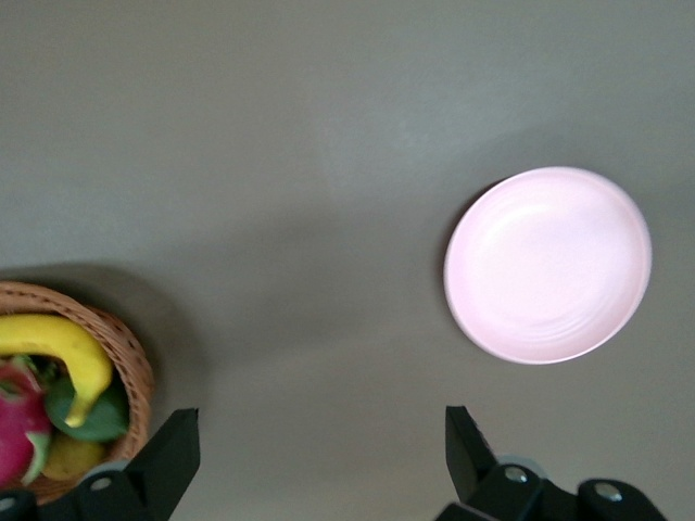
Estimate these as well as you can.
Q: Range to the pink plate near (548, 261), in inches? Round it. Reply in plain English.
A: The range from the camera to the pink plate near (548, 261) is 17 inches.
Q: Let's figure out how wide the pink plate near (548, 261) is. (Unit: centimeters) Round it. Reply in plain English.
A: Side to side, the width of the pink plate near (548, 261) is about 20 centimeters.
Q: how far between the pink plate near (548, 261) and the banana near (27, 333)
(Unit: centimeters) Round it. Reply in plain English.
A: The segment joining the pink plate near (548, 261) and the banana near (27, 333) has a length of 53 centimeters.
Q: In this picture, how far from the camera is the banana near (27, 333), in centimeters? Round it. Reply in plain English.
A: The banana near (27, 333) sits 41 centimeters from the camera.
